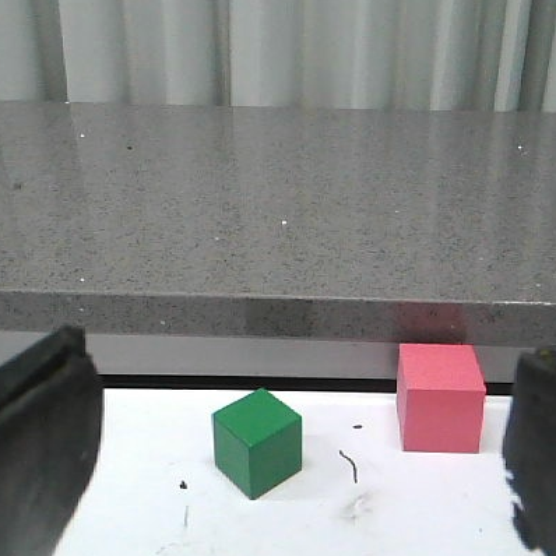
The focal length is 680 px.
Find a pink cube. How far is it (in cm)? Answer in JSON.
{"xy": [439, 375], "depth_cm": 52.7}
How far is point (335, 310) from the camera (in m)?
0.571
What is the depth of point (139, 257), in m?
0.629
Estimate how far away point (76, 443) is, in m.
0.095
